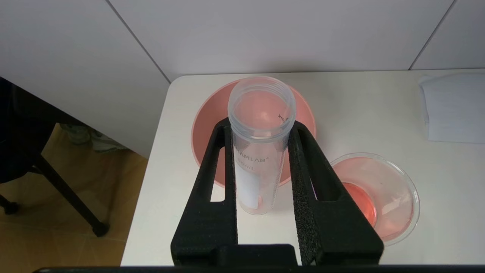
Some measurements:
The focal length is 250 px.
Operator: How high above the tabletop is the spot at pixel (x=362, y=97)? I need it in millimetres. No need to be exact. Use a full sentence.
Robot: The spot at pixel (x=362, y=97) is 0 mm above the tabletop.
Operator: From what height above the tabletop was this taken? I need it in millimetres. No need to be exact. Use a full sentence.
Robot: The camera is 337 mm above the tabletop.
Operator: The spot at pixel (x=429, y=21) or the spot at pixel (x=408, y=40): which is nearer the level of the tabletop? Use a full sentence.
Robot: The one that's lower is the spot at pixel (x=408, y=40).
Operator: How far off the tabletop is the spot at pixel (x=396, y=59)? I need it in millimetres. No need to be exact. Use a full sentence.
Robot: Measured up from the tabletop, the spot at pixel (x=396, y=59) is at 22 mm.
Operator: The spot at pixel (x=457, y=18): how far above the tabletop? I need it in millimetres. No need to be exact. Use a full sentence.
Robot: Measured up from the tabletop, the spot at pixel (x=457, y=18) is at 92 mm.
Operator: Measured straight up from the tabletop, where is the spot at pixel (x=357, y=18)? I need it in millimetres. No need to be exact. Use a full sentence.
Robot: Relative to the tabletop, the height of the spot at pixel (x=357, y=18) is 103 mm.
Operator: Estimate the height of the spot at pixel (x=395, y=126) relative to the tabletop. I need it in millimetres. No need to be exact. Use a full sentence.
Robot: Relative to the tabletop, the height of the spot at pixel (x=395, y=126) is 0 mm.
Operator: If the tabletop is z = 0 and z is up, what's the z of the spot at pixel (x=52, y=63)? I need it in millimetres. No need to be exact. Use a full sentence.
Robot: Relative to the tabletop, the height of the spot at pixel (x=52, y=63) is 57 mm.
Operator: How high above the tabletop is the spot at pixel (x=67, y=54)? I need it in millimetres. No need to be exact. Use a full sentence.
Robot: Measured up from the tabletop, the spot at pixel (x=67, y=54) is at 78 mm.
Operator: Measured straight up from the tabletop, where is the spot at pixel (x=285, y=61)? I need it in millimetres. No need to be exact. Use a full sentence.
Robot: The spot at pixel (x=285, y=61) is 27 mm above the tabletop.
